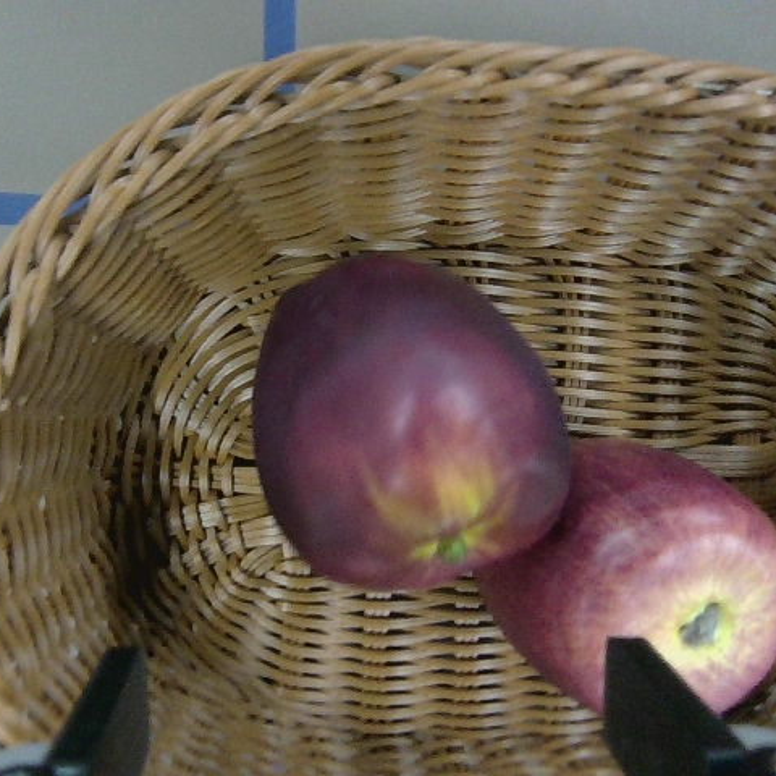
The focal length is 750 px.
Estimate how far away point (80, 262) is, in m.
0.179
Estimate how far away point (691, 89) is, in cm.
19.2
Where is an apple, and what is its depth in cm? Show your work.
Pixel: (658, 553)
Edges: (568, 695), (726, 482)
Span in the image = √((726 - 568)² + (695 - 482)²) = 265 px
Real span ≈ 6.9 cm
Distance from the camera = focal length · real span / span in the image = 750 · 6.9 / 265 = 19.5 cm
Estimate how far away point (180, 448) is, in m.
0.238
